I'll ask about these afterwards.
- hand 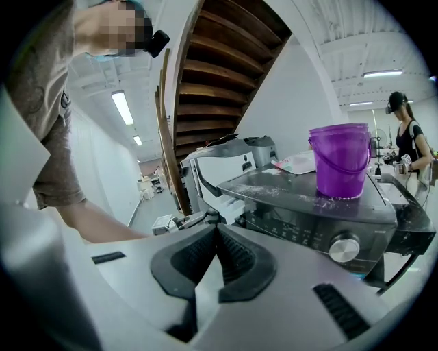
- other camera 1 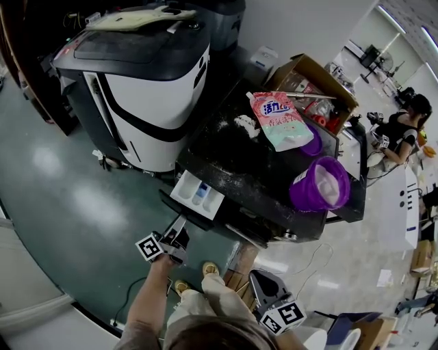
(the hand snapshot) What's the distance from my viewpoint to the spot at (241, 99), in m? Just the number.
1.38

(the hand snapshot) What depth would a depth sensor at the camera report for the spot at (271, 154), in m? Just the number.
1.23

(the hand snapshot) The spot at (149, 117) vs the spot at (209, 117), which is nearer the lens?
spot at (209, 117)

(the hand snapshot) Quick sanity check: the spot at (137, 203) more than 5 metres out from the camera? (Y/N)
N

